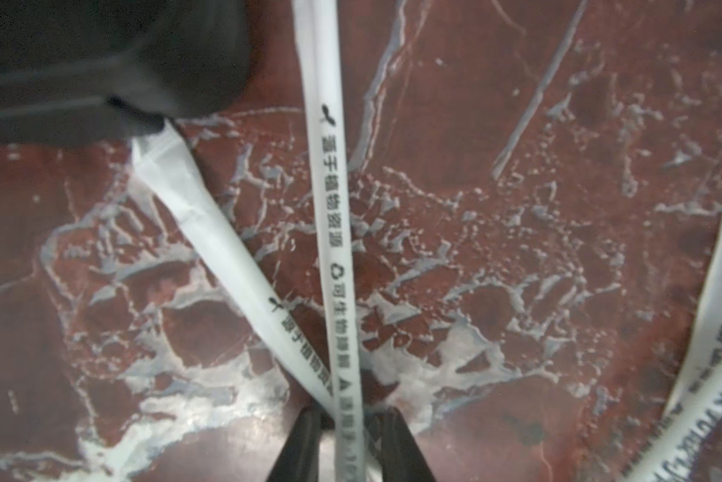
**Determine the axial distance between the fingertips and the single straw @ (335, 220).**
1.7 centimetres

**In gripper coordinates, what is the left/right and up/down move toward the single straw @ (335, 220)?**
left 0.5 centimetres, up 5.7 centimetres

